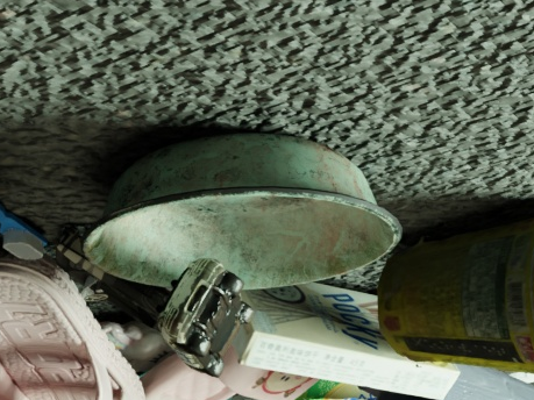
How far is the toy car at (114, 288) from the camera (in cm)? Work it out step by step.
Opposite edges: (58, 234), (159, 315)
True size: about 7.6 cm
Apparent size = sqrt((159 - 58)^2 + (315 - 234)^2) = 129 px
Focal length: about 1070 px
Distance from the camera = focal length * true size / apparent size = 1070 * 7.6 / 129 = 63.0 cm
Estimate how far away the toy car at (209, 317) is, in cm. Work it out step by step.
Opposite edges: (230, 271), (184, 362)
True size: about 5.4 cm
Apparent size = sqrt((230 - 184)^2 + (362 - 271)^2) = 102 px
Distance from the camera = focal length * true size / apparent size = 1070 * 5.4 / 102 = 56.6 cm
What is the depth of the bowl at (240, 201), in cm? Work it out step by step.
Opposite edges: (88, 231), (401, 229)
True size: about 15.6 cm
Apparent size = sqrt((401 - 88)^2 + (231 - 229)^2) = 313 px
Distance from the camera = focal length * true size / apparent size = 1070 * 15.6 / 313 = 53.3 cm
